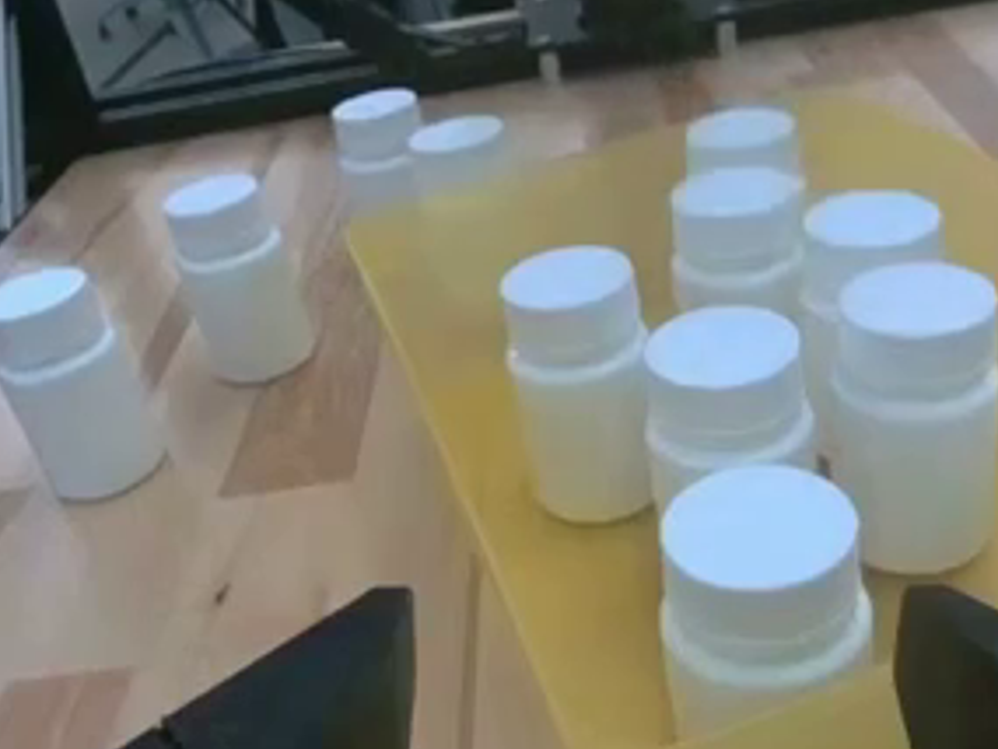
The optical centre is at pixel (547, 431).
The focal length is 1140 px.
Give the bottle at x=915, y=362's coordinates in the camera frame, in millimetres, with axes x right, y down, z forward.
[81, -16, 255]
